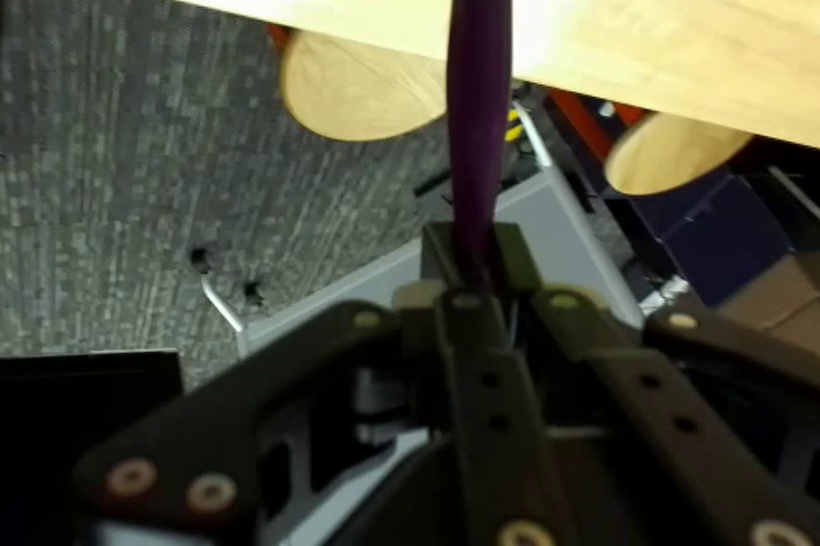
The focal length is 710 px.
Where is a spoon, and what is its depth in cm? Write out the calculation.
Pixel: (480, 102)
Edge pixels: (446, 67), (511, 69)
Size in the image = √((511 - 446)² + (69 - 67)²) = 65 px
Physical size ≈ 1.4 cm
Distance from the camera = focal length · physical size / size in the image = 710 · 1.4 / 65 = 15.3 cm
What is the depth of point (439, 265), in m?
0.154
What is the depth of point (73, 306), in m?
2.447
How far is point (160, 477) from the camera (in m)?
0.086
